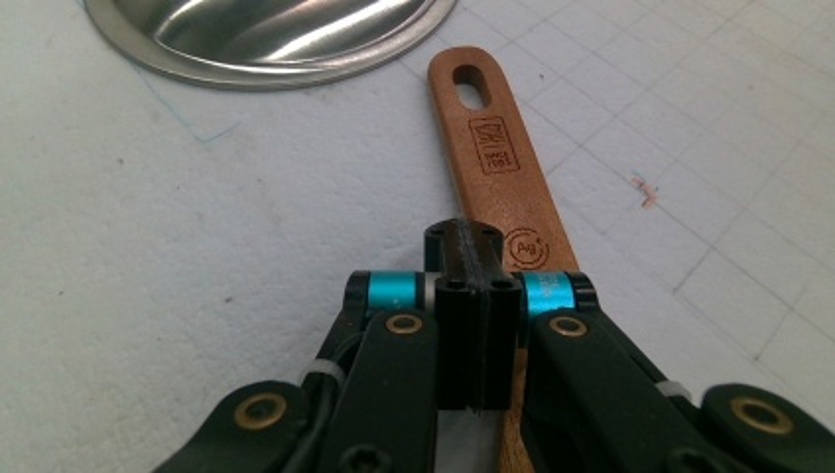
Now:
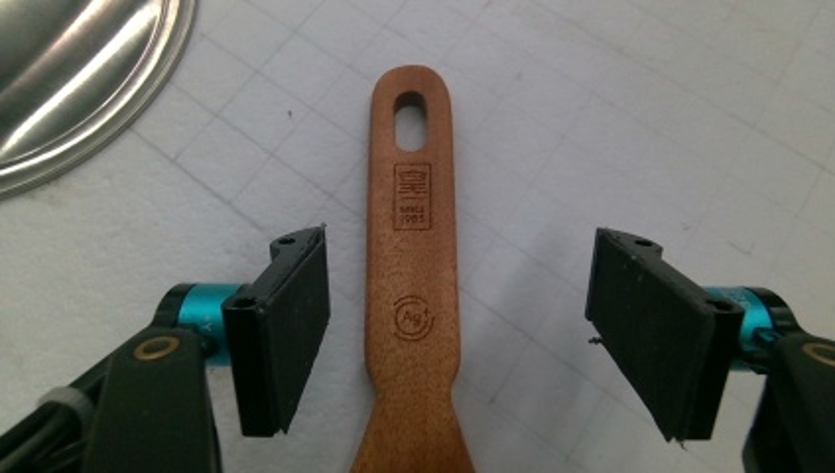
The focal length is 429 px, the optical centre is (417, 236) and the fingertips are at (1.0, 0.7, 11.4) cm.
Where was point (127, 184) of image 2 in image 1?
[391, 99]
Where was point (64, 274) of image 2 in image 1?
[327, 157]
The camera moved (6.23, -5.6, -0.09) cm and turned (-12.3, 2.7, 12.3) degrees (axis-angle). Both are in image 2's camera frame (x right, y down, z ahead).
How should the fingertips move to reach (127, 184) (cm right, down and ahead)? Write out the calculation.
Same point in image 1: (391, 99)
Lens distortion: small
Without the rotation = (391, 99) rotated by (12.3, -2.7, -12.3) degrees = (325, 0)
Disparity in x = 325 - 127 = 198 px
Pixels from centre = 325 - 417 = -92 px
Depth = (focal length * move right - pixels from centre * move ahead) / disparity = (429 * 6.23 - (-92) * (-0.09)) / 198 = (2672.67 - 8.28) / 198 = 2664.39 / 198 = 13.5 cm
Right of the camera = (x - centre x) * depth / focal length = (127 - 417) * 13.5 / 429 = -9.1 cm
Down from the camera = (y - centre y) * depth / focal length = (184 - 236) * 13.5 / 429 = -1.6 cm
From the fingertips = (right, down, depth) - fingertips = (-9.1, -1.6, 13.5) - (1.0, 0.7, 11.4) = (-10.1, -2.3, 2.1) cm
Between the fingers? no
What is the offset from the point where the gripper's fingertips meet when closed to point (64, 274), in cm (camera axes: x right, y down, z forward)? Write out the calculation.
Same point in image 1: (327, 157)
Lens distortion: small
Without the rotation = (327, 157) rotated by (12.3, -2.7, -12.3) degrees = (273, 81)
Disparity in x = 273 - 64 = 209 px
Pixels from centre = 273 - 417 = -144 px
Depth = (focal length * move right - pixels from centre * move ahead) / disparity = (429 * 6.23 - (-144) * (-0.09)) / 209 = (2672.67 - 12.96) / 209 = 2659.71 / 209 = 12.7 cm
Right of the camera: about -10.6 cm
Down from the camera: about 1.2 cm
From the fingertips = (right, down, depth) - fingertips = (-10.6, 1.2, 12.7) - (1.0, 0.7, 11.4) = (-11.6, 0.5, 1.3) cm
Between the fingers? no
